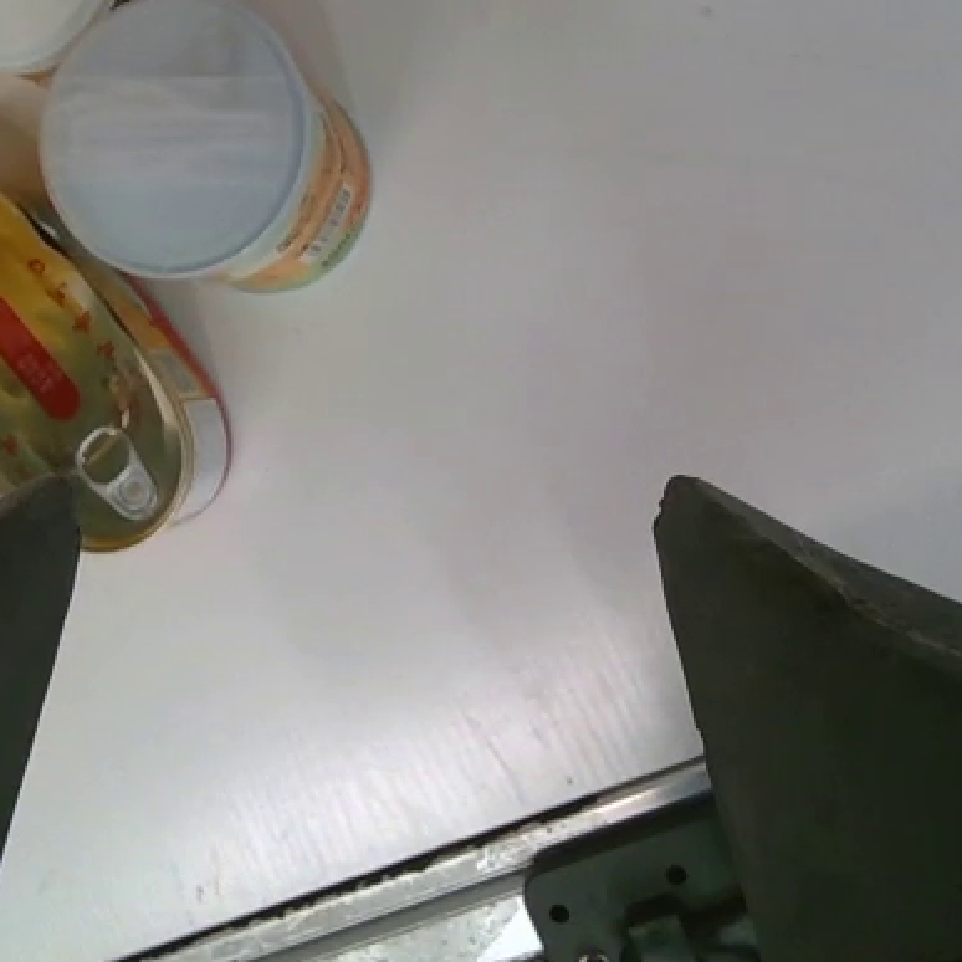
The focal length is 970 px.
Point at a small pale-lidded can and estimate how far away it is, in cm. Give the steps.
Pixel: (200, 162)
Edge pixels: (191, 277), (225, 1)
Apparent span = sqrt((225 - 191)^2 + (277 - 1)^2) = 278 px
True span: about 7.2 cm
Distance = focal length * true span / apparent span = 970 * 7.2 / 278 = 25.1 cm
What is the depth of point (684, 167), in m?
0.307
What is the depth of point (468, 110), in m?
0.320
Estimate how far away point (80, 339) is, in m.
0.308
